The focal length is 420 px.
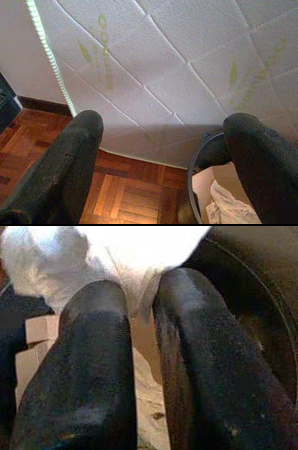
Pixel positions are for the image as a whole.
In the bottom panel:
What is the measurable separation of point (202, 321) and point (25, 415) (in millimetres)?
33

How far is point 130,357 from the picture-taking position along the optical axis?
0.225 feet

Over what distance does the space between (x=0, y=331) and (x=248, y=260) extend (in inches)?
9.75

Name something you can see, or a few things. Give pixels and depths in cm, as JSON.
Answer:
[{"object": "bin", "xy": [275, 346], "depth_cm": 38.8}]

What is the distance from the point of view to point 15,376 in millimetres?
435

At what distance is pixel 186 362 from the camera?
0.216 ft

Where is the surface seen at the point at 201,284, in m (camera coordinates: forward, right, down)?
(0.090, 0.011, -0.012)

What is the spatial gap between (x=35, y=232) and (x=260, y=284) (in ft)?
1.01

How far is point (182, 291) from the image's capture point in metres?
0.09

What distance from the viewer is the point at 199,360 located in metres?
0.06

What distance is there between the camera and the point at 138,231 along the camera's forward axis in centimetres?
9.7

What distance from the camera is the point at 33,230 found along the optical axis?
0.10m

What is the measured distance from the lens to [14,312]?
411 millimetres

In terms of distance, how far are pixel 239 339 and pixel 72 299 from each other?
0.133ft

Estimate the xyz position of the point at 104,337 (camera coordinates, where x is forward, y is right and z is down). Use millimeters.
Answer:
(68, -7, 0)
